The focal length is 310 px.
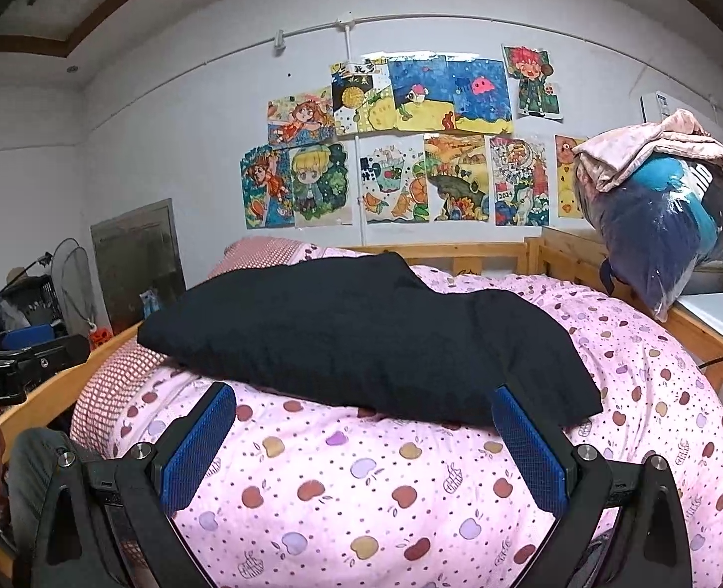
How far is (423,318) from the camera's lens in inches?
12.39

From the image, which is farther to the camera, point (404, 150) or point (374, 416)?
point (404, 150)

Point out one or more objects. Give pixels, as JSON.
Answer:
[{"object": "grey trouser leg", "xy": [35, 474]}]

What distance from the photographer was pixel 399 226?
1222mm

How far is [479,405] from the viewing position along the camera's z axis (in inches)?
9.53

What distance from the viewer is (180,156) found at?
1.265 m

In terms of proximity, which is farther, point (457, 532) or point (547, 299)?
point (547, 299)

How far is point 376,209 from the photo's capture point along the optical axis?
1.215 m

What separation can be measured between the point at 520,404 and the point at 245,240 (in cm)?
80.4

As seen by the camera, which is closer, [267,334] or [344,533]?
[344,533]

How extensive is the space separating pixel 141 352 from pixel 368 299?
35.2 cm

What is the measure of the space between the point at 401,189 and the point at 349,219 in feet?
0.817

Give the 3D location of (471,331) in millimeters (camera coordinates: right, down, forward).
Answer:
(119, 40, 313)

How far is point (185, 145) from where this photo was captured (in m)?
1.241

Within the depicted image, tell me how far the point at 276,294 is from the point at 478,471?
27.9 centimetres

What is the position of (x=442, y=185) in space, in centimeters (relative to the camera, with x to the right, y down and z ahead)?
(32.2, -43.3, 114.4)

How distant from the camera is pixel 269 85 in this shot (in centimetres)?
109.9

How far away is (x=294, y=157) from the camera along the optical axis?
119.4 cm
